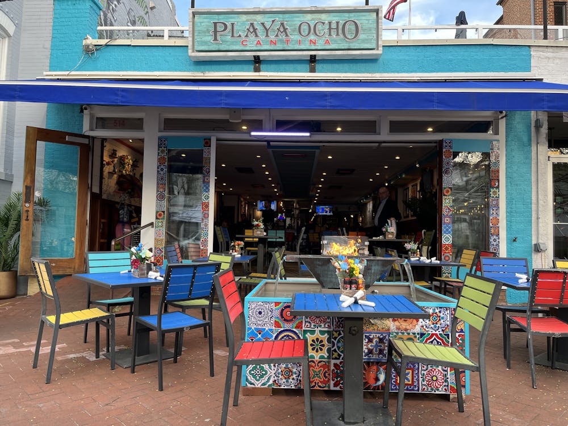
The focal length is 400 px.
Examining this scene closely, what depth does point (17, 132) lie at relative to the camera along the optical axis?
24.2 feet

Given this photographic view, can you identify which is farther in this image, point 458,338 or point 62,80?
point 62,80

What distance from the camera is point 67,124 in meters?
7.14

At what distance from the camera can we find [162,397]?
9.48ft

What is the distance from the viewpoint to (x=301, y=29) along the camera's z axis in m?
6.75

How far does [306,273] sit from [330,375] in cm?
372

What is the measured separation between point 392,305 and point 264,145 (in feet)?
18.7

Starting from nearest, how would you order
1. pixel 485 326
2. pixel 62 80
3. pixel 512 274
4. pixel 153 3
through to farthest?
1. pixel 485 326
2. pixel 512 274
3. pixel 62 80
4. pixel 153 3

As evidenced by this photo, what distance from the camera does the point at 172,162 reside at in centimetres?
704

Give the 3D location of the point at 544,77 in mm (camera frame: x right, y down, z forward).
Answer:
(4344, -2255, 6668)

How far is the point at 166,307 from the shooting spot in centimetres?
423

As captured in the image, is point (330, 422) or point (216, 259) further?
point (216, 259)

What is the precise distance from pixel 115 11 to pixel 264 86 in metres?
4.93

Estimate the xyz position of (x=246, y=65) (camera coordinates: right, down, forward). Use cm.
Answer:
(-65, -256, 696)

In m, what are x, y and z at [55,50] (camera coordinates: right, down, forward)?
(-4.05, -2.88, 7.11)

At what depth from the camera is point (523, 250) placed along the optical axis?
258 inches

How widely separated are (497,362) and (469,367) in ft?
6.05

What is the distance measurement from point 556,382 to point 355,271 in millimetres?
2158

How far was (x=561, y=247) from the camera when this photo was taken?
6734mm

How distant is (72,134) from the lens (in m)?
6.87

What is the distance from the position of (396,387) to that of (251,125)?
5.32 m

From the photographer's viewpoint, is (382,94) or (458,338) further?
(382,94)

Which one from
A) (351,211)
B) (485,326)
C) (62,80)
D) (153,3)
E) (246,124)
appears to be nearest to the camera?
(485,326)
